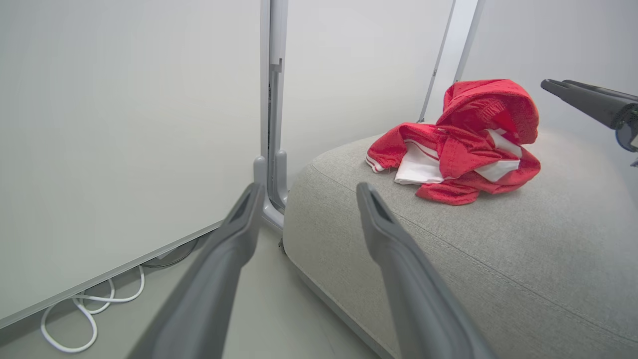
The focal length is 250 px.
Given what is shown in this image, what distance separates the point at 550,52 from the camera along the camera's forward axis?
0.921 m

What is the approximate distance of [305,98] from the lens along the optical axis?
73.4cm

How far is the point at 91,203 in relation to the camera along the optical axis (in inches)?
17.10

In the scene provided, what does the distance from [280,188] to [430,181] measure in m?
0.535

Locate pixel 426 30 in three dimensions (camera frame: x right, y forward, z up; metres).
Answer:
(0.475, 1.068, 0.632)

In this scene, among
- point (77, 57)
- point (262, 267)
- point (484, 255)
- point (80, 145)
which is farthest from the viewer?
point (262, 267)

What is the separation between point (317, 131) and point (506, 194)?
583mm

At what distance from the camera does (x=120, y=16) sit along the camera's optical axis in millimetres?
369

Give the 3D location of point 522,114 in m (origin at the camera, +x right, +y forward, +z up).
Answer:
(0.256, 0.302, 0.073)

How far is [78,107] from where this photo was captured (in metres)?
0.373

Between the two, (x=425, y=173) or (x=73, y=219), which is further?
(x=73, y=219)

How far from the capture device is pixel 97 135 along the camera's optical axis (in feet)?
1.331

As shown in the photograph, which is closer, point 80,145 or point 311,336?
point 80,145

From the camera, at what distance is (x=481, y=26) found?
109.9 centimetres

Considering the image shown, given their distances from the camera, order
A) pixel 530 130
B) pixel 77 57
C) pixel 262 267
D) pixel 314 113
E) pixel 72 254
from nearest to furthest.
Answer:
pixel 530 130 → pixel 77 57 → pixel 72 254 → pixel 262 267 → pixel 314 113

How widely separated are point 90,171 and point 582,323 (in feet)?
2.327

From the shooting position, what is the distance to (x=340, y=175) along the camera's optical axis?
43.3 cm

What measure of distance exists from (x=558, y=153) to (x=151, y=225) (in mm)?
952

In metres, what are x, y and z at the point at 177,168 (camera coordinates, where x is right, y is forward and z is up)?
(-0.314, 0.533, 0.009)

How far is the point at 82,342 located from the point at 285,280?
41.9cm

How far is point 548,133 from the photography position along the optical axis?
729mm

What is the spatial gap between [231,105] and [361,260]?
446mm
